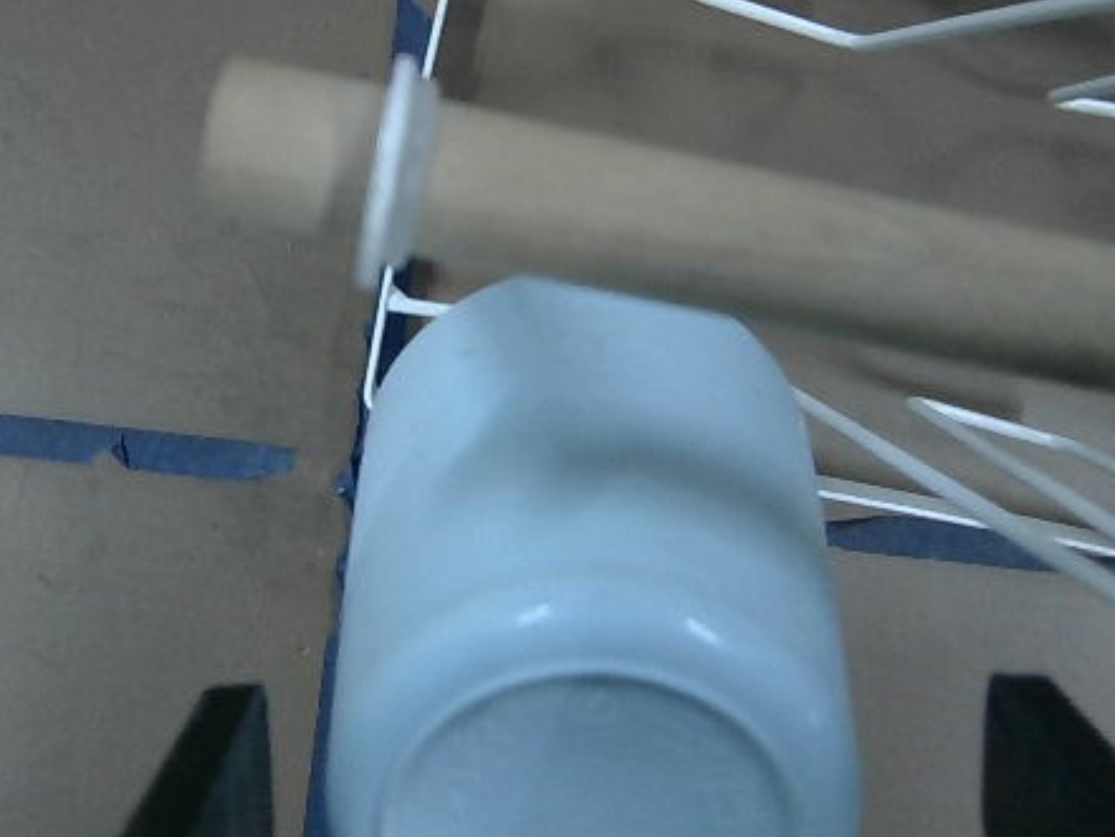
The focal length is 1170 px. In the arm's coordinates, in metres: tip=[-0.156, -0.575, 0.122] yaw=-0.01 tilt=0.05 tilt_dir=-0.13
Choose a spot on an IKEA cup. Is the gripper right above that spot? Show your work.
IKEA cup: at (592, 691)
Going straight down, the gripper lands at: (622, 715)
Offset right in the picture: about -0.008 m
Offset up in the picture: about 0.022 m
Picture right, in the arm's axes = (cos(yaw), sin(yaw)) = (cos(-0.01), sin(-0.01)) = (1.000, -0.010)
Picture up, in the arm's axes = (-sin(yaw), cos(yaw)) = (0.010, 1.000)
Move = offset right * picture right + offset up * picture up = -0.008 * (1.000, -0.010) + 0.022 * (0.010, 1.000) = (-0.008, 0.022) m
Target = tip + move = (-0.156, -0.575) + (-0.008, 0.022) = (-0.164, -0.553) m
Length of the move = sqrt((-0.008)^2 + 0.022^2) = 0.023 m
Lined up (within 0.02 m)? 0.023 >= 0.02, so no
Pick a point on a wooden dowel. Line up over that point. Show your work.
Wooden dowel: at (731, 218)
Going straight down, the gripper lands at: (622, 715)
Offset right in the picture: about 0.002 m
Offset up in the picture: about 0.070 m
Picture right, in the arm's axes = (cos(yaw), sin(yaw)) = (cos(-0.01), sin(-0.01)) = (1.000, -0.010)
Picture up, in the arm's axes = (-sin(yaw), cos(yaw)) = (0.010, 1.000)
Move = offset right * picture right + offset up * picture up = 0.002 * (1.000, -0.010) + 0.070 * (0.010, 1.000) = (0.003, 0.070) m
Target = tip + move = (-0.156, -0.575) + (0.003, 0.070) = (-0.153, -0.505) m
Length of the move = sqrt(0.003^2 + 0.070^2) = 0.070 m
Lined up to begin with (within 0.02 m)? 0.070 >= 0.02, so no
